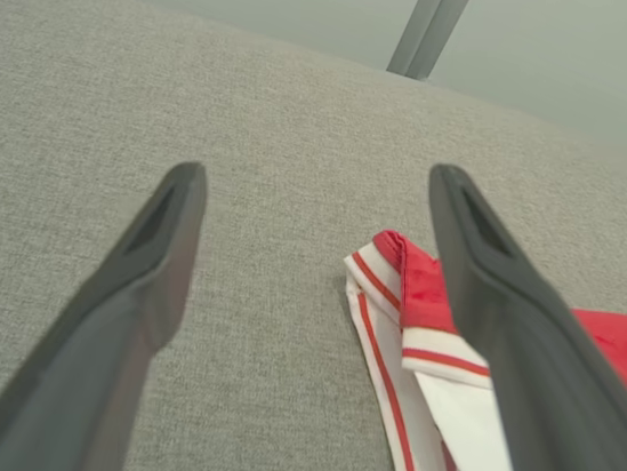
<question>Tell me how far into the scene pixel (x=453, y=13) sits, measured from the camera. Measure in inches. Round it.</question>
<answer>Around 28 inches</answer>
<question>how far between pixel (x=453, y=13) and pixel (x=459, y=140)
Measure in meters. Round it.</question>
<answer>Around 0.39 meters</answer>
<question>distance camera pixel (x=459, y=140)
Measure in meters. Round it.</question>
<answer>Around 0.40 meters</answer>
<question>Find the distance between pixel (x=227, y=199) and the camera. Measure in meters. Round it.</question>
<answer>Around 0.27 meters</answer>
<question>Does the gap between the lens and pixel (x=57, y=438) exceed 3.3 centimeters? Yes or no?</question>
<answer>Yes</answer>
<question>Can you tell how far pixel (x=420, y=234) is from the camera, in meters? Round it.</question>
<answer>Around 0.30 meters</answer>
